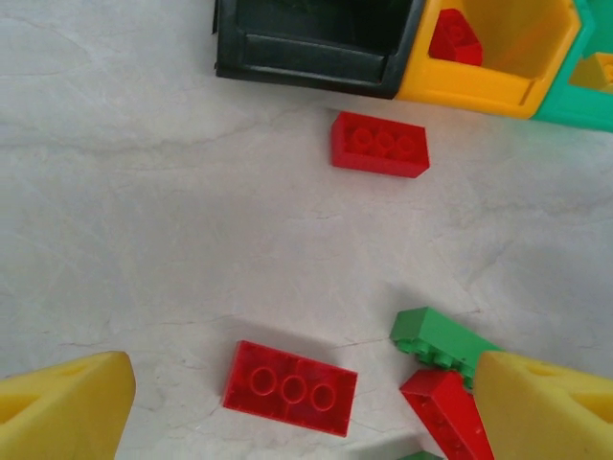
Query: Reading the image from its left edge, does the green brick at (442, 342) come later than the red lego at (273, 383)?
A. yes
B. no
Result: A.
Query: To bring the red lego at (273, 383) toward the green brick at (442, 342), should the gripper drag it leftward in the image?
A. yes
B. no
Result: B.
